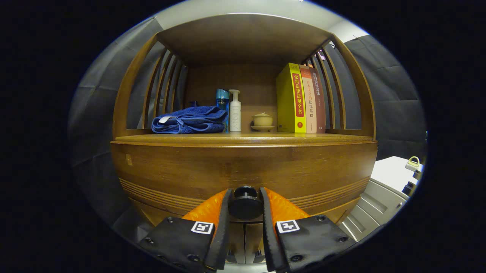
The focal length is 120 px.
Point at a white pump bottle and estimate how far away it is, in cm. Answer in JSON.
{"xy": [235, 104], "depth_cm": 45.8}
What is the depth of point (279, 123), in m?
0.48
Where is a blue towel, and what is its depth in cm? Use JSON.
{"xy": [199, 118], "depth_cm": 24.8}
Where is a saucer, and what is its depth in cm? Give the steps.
Pixel: (262, 128)
Opposite edges: (252, 128), (271, 128)
Apparent size = 271 - 252 = 19 px
Physical size ≈ 7.1 cm
Distance = focal length × physical size / apparent size = 120 × 7.1 / 19 = 44.8 cm
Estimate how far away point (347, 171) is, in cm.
16.0
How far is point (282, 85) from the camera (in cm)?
42.1
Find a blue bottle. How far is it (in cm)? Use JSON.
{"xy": [221, 93], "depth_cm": 42.1}
